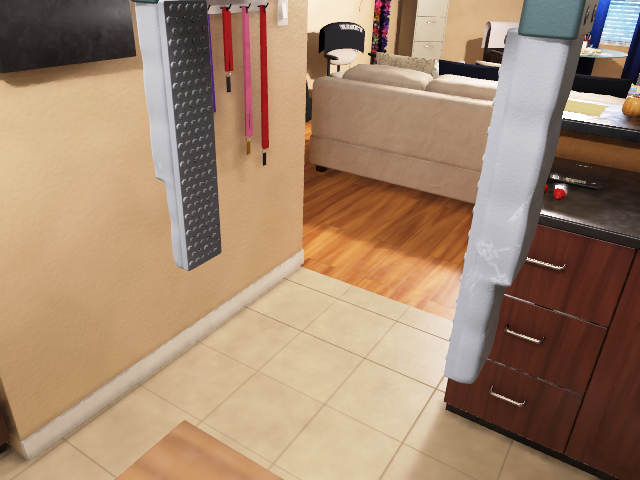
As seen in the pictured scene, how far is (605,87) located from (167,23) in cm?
377.8

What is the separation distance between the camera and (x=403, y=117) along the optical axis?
12.184 ft

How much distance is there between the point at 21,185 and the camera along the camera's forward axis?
57.74 inches

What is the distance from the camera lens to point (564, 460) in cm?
181.2

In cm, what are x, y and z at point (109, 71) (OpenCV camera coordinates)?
(-64.9, -52.0, 160.2)

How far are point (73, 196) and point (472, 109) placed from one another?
2644mm

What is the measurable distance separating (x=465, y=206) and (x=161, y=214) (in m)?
2.494

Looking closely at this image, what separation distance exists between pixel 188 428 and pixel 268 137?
1.690m

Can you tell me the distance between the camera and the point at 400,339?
2392 millimetres

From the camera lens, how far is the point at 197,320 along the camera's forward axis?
231.4 cm

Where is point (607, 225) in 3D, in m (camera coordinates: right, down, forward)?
(0.777, -0.039, 1.405)

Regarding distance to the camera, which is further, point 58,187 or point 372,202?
point 372,202

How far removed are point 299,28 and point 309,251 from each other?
1274 millimetres

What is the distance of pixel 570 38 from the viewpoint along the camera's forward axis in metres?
0.129

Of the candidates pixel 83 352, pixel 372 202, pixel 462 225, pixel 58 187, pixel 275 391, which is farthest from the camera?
pixel 372 202

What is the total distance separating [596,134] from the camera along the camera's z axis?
5.782ft

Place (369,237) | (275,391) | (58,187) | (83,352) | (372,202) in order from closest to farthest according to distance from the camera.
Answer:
1. (58,187)
2. (83,352)
3. (275,391)
4. (369,237)
5. (372,202)

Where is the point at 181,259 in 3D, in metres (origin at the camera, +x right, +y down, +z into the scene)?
(-0.067, 0.009, 0.250)

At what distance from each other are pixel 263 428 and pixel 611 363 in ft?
3.845

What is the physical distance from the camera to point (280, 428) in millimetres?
1902

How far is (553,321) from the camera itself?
5.149ft

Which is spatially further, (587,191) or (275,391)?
(275,391)

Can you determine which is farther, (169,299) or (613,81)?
(613,81)
